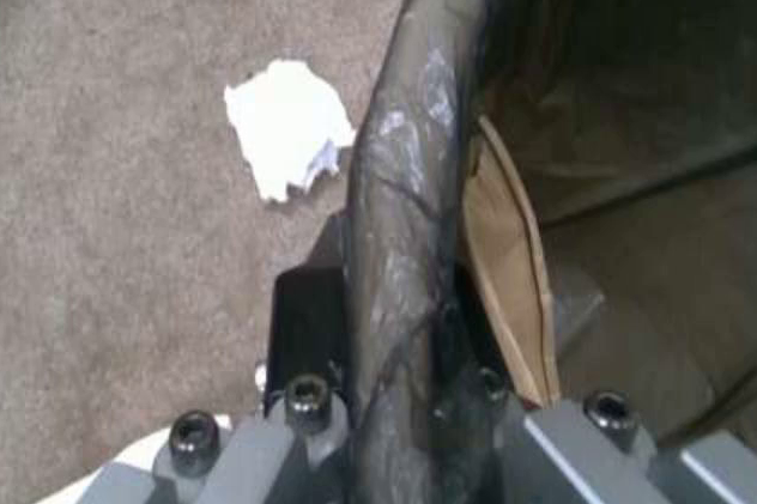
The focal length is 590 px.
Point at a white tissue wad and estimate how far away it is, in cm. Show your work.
Pixel: (289, 125)
Opposite edges: (265, 69), (315, 181)
Span in the image = sqrt((315 - 265)^2 + (181 - 69)^2) = 123 px
Physical span: about 10.6 cm
Distance = focal length * physical span / span in the image = 590 * 10.6 / 123 = 50.8 cm
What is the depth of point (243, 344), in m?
0.45
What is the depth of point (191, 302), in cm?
45.8
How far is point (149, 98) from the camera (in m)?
0.53
